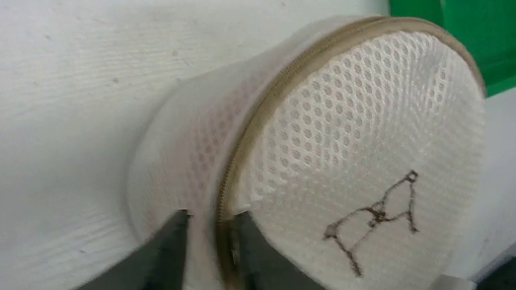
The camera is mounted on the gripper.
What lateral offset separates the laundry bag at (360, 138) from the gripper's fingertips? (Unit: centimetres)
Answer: right: 5.7 cm
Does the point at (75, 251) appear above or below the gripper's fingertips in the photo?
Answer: below
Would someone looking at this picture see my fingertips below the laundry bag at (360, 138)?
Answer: yes
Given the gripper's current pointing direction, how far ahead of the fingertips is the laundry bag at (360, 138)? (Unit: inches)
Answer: 1.0 in
